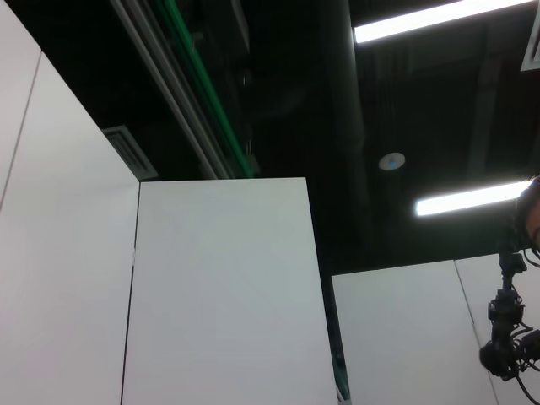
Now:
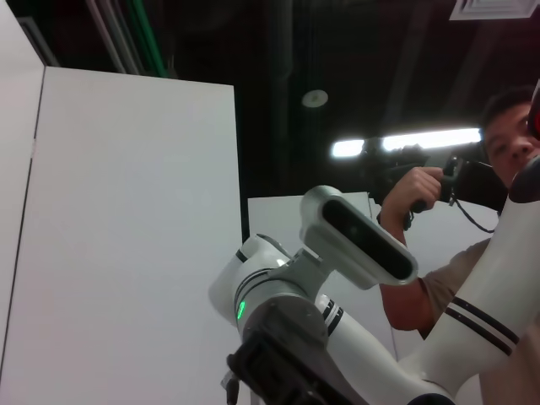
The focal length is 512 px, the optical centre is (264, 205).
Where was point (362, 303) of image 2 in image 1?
[462, 379]
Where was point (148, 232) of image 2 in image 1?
[237, 326]
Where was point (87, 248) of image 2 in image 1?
[184, 346]
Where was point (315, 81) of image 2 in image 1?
[389, 145]
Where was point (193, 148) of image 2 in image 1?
[272, 242]
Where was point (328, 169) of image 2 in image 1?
[414, 228]
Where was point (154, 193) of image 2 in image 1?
[240, 288]
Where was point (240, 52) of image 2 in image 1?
[313, 129]
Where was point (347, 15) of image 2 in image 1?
[414, 80]
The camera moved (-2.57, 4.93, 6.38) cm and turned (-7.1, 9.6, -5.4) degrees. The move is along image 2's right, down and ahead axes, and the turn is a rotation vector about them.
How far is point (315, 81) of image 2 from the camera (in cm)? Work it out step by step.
Same point in image 1: (389, 145)
Lens distortion: small
Without the rotation = (389, 145) rotated by (7.1, -9.6, 5.4) degrees = (311, 90)
Parallax in y = 90 - 81 = 9 px, too small to triangulate
Depth: about 400.6 cm
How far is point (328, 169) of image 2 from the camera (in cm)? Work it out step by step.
Same point in image 1: (414, 228)
Lens distortion: small
Without the rotation = (414, 228) rotated by (7.1, -9.6, 5.4) degrees = (325, 174)
Parallax in y = 174 - 169 = 5 px, too small to triangulate
Depth: about 521.7 cm
